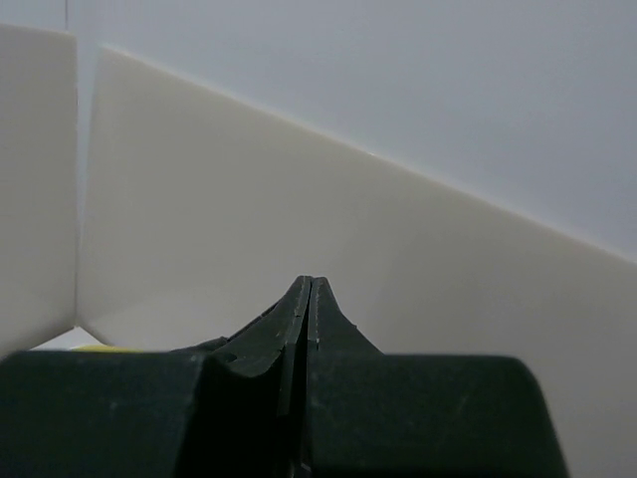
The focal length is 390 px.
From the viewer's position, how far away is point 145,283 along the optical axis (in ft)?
2.178

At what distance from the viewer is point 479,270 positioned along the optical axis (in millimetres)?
408

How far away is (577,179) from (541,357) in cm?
18.3

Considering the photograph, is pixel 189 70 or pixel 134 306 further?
pixel 134 306

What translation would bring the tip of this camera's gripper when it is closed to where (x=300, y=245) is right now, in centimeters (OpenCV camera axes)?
(-2.9, -0.7, 35.0)

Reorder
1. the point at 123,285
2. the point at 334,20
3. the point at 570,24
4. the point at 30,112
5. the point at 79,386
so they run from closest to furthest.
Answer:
the point at 79,386 < the point at 570,24 < the point at 334,20 < the point at 30,112 < the point at 123,285

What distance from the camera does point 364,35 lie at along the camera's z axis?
421mm

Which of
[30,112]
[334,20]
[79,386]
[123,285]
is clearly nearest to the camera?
[79,386]

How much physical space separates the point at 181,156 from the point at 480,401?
0.583m

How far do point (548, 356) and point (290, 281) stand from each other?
0.309 m

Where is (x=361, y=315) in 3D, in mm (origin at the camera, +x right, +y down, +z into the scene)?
(42, 97, 483)

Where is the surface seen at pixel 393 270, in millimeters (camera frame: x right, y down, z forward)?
(76, 39, 450)

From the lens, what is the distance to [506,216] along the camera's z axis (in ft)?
1.272

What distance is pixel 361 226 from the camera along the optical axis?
1.491ft

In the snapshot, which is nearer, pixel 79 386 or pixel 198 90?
pixel 79 386

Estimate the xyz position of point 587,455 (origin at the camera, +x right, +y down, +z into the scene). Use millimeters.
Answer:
(274, 231, 407)

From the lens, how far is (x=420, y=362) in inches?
1.32

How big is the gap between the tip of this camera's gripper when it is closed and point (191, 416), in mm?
118

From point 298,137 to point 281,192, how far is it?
0.072 meters

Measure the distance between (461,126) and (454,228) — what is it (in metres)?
0.107

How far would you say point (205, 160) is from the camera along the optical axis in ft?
1.765

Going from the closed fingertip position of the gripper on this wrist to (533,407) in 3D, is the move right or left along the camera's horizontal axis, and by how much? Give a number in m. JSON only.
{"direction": "right", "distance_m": 0.022}

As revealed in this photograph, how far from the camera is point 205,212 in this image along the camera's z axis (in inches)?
22.04

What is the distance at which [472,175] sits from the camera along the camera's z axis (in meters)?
0.416

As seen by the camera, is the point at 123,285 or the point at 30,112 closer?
the point at 30,112

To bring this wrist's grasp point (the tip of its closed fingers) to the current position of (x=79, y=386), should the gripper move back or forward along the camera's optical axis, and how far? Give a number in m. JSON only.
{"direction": "back", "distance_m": 0.117}

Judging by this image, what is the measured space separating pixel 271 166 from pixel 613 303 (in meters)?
0.394
